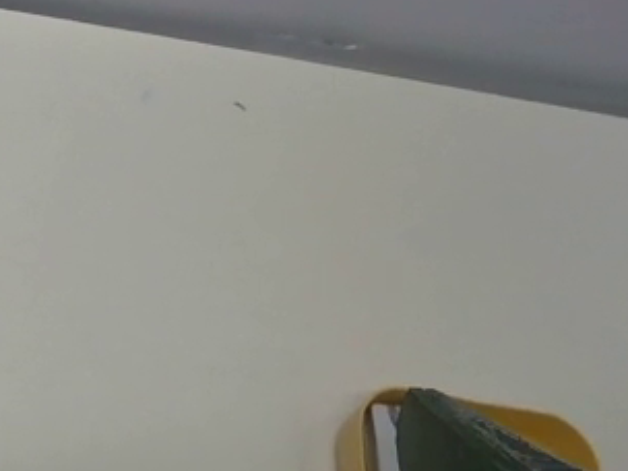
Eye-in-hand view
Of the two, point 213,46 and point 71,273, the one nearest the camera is point 71,273.
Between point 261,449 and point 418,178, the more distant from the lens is point 418,178.
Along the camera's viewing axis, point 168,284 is 65.7 cm out.
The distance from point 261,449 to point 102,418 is 11.3 cm.
